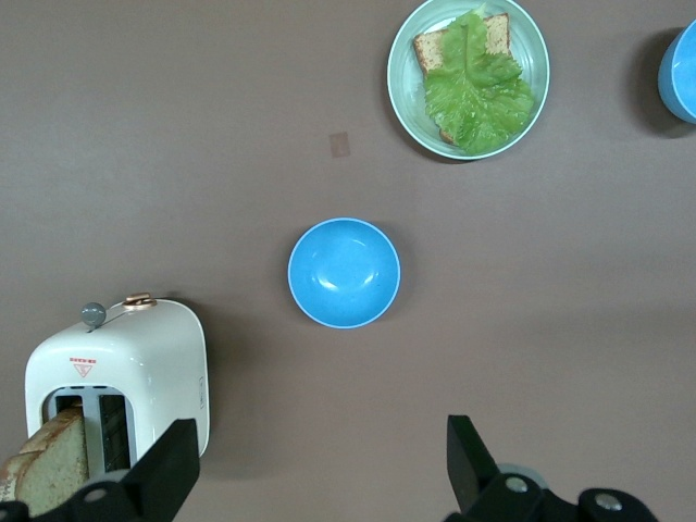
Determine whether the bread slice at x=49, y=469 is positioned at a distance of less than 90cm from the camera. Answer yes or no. Yes.
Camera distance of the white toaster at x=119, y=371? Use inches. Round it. 16
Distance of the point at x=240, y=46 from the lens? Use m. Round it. 0.52
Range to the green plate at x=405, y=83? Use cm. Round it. 52
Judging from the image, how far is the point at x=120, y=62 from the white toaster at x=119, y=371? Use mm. 378
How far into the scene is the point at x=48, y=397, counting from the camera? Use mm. 412
